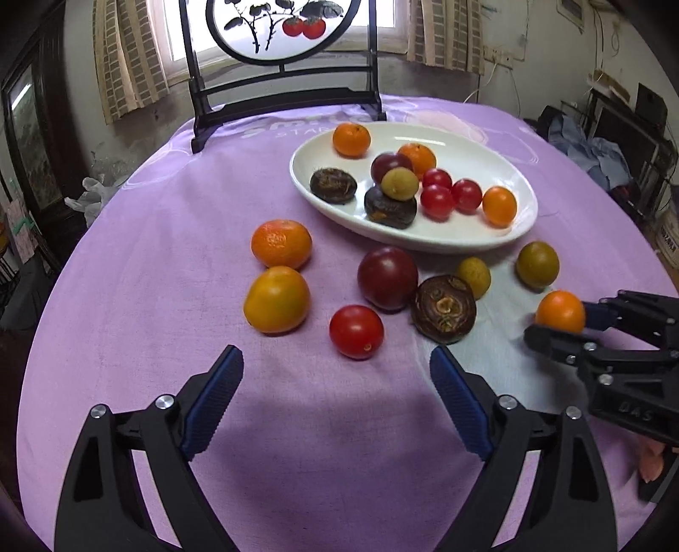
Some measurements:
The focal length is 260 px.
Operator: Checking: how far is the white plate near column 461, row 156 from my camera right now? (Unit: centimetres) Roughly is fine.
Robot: It's about 29 cm away.
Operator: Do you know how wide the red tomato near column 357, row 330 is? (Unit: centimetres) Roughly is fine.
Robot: About 3 cm.
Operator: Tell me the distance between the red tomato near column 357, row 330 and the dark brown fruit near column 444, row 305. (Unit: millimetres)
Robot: Somewhere around 55 mm.
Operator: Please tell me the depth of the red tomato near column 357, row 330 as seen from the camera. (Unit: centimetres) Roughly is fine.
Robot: It's 13 cm away.
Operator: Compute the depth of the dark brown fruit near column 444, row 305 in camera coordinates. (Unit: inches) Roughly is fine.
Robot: Depth: 6 in.
